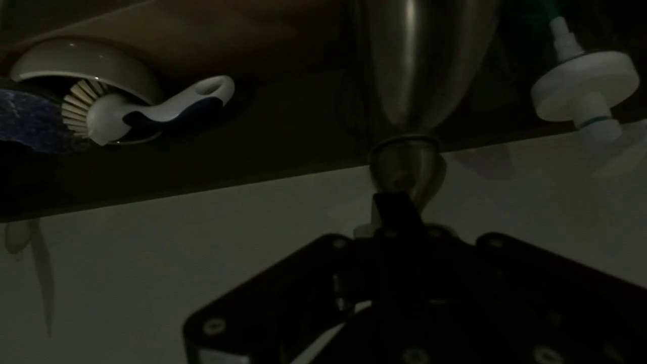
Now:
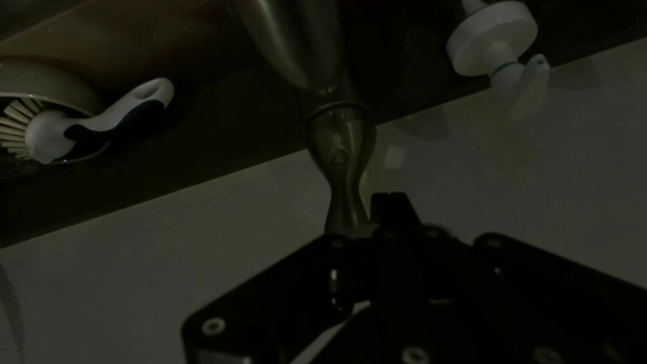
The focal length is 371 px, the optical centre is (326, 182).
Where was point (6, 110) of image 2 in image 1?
[72, 88]
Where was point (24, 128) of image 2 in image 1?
[87, 108]
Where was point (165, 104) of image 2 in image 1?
[224, 102]
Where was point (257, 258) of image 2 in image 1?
hidden
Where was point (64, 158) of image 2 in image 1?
[117, 141]
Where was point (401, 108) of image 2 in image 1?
[464, 140]
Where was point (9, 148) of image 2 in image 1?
[69, 126]
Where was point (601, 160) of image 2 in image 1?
out of view
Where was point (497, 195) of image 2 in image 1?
[556, 248]
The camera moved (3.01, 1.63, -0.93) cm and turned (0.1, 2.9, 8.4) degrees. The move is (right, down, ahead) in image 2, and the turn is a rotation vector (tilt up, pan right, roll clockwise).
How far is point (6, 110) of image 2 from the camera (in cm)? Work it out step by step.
Same point in image 1: (72, 88)
Lens distortion: small
Without the rotation = (72, 88) rotated by (-0.1, -2.9, -8.4) degrees = (32, 126)
Disparity in x = 32 - 6 = 26 px
Pixels from centre = 32 - 326 = -294 px
Depth = (focal length * move right - pixels from centre * move ahead) / disparity = (371 * 3.01 - (-294) * (-0.93)) / 26 = (1116.71 - 273.42) / 26 = 843.29 / 26 = 32.4 cm
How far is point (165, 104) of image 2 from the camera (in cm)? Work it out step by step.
Same point in image 1: (224, 102)
Lens distortion: small
Without the rotation = (224, 102) rotated by (-0.1, -2.9, -8.4) degrees = (193, 119)
Disparity in x = 193 - 165 = 28 px
Pixels from centre = 193 - 326 = -133 px
Depth = (focal length * move right - pixels from centre * move ahead) / disparity = (371 * 3.01 - (-133) * (-0.93)) / 28 = (1116.71 - 123.69) / 28 = 993.02 / 28 = 35.5 cm
